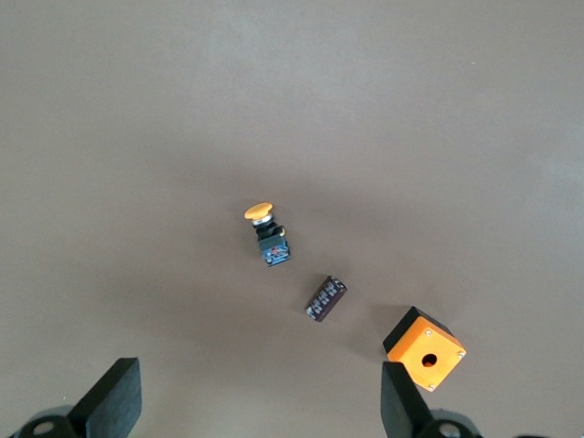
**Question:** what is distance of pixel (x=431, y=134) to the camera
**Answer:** Roughly 54.3 centimeters.

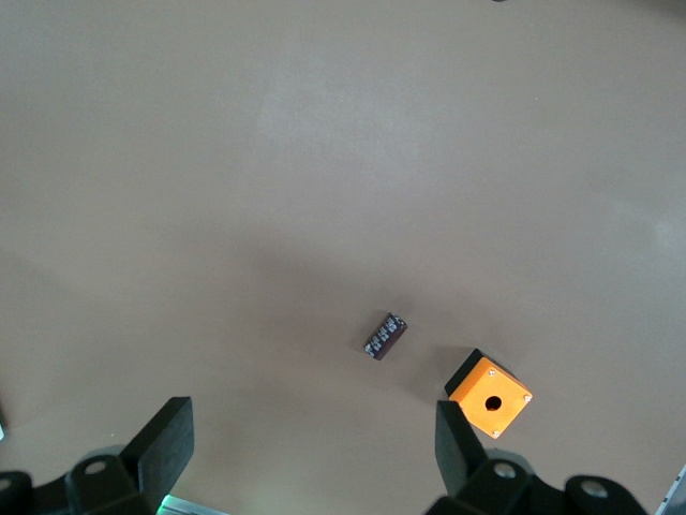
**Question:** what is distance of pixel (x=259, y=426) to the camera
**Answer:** Roughly 61.2 centimeters.

